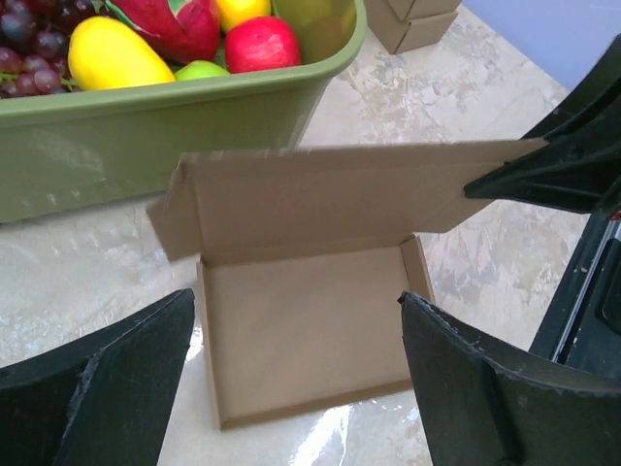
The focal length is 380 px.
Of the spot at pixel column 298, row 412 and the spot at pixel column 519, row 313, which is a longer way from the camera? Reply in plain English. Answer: The spot at pixel column 519, row 313, by depth.
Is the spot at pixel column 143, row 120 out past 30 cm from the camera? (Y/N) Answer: N.
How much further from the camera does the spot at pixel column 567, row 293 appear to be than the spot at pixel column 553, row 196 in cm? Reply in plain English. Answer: The spot at pixel column 567, row 293 sits 20.5 cm further back.
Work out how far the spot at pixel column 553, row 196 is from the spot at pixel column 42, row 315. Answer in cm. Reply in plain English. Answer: It comes to 39.3 cm.
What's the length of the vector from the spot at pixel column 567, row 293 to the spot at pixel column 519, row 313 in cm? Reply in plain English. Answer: roughly 8.2 cm
